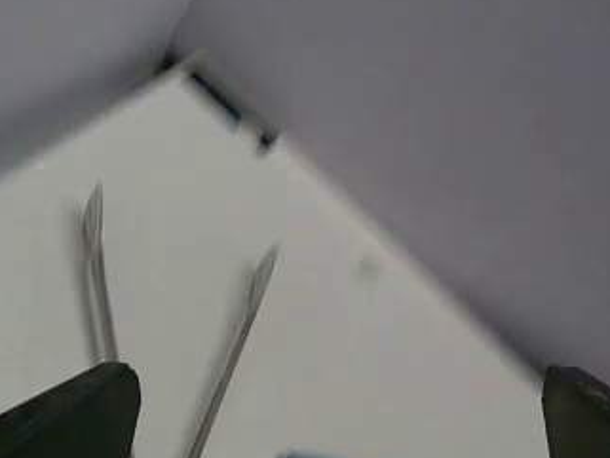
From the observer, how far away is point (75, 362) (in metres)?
0.523

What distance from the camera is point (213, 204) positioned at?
2.205 ft

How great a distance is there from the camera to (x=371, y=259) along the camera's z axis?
29.23 inches

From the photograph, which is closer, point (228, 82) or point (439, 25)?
point (439, 25)

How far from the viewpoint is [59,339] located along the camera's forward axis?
0.527 m

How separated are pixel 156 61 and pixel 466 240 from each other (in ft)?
1.188

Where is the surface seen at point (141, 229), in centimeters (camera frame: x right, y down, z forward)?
(-13.1, 0.1, 61.6)

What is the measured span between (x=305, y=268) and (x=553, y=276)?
0.255 m

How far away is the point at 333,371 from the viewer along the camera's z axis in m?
0.636

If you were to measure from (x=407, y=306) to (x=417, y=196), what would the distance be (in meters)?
0.113

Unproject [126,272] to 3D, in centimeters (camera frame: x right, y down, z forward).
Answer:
(-13.6, 3.4, 58.5)

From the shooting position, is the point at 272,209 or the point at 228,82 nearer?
the point at 272,209

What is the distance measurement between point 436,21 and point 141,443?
420mm

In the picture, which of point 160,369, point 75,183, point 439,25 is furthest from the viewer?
point 439,25

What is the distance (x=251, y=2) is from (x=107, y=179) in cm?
22.3

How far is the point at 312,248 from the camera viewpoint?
0.707 m

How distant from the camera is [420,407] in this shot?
2.187ft

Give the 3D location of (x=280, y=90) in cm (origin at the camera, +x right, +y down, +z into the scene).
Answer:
(-2.3, -13.6, 75.8)

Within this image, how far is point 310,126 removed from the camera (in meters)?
0.765

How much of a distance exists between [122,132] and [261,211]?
0.138 meters

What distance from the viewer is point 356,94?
725 millimetres

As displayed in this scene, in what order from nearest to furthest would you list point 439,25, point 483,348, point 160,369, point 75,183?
point 160,369
point 75,183
point 439,25
point 483,348

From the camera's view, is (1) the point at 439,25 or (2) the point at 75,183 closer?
(2) the point at 75,183
